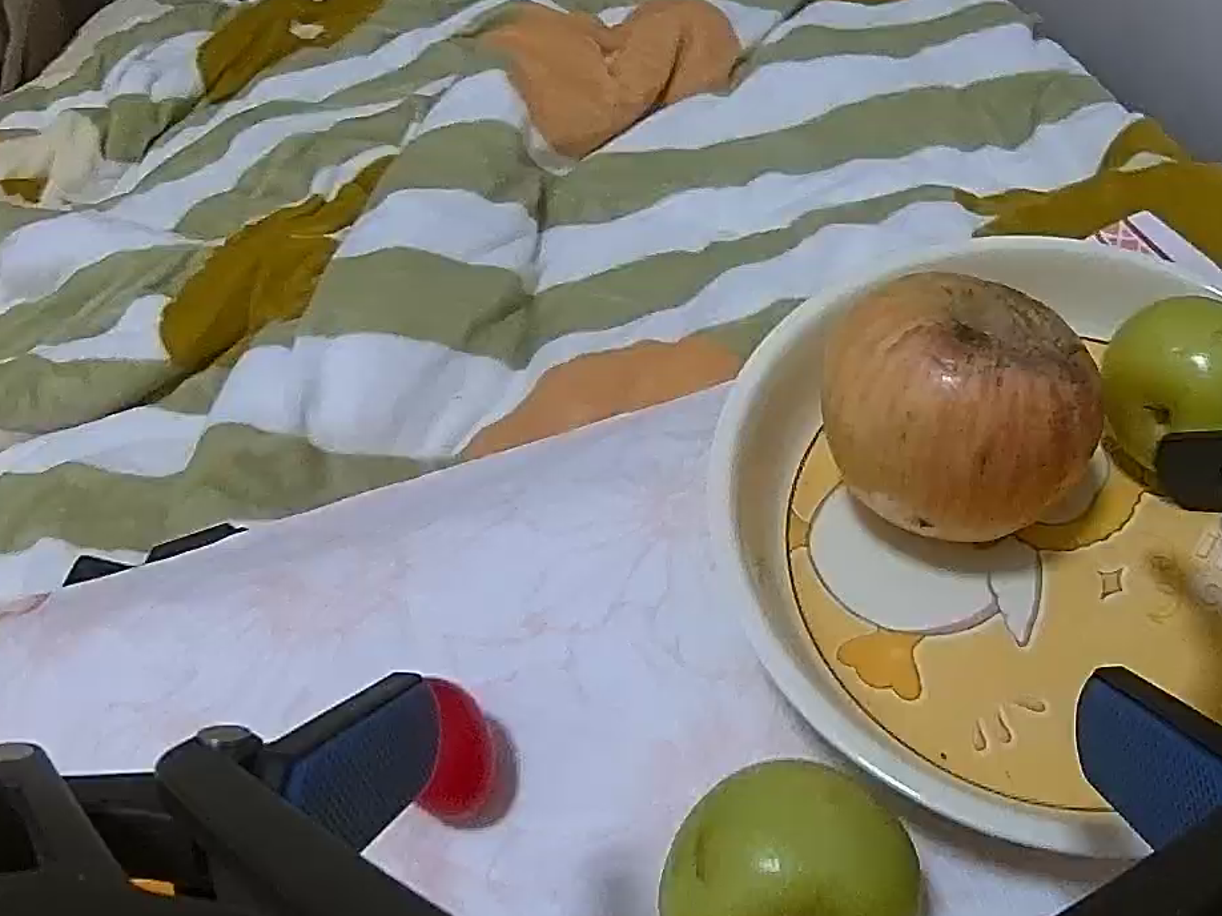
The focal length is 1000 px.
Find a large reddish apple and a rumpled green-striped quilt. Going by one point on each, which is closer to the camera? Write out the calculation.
Large reddish apple: at (961, 406), depth ≈ 22.6 cm
Rumpled green-striped quilt: at (360, 219), depth ≈ 64.1 cm
Depths: 22.6 < 64.1
Answer: large reddish apple
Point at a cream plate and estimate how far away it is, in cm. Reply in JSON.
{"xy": [760, 593], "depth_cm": 23.6}
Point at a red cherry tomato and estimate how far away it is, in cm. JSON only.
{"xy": [466, 750], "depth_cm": 21.9}
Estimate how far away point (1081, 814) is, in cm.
19.4
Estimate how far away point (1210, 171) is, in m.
0.54
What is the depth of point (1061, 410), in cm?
22.8
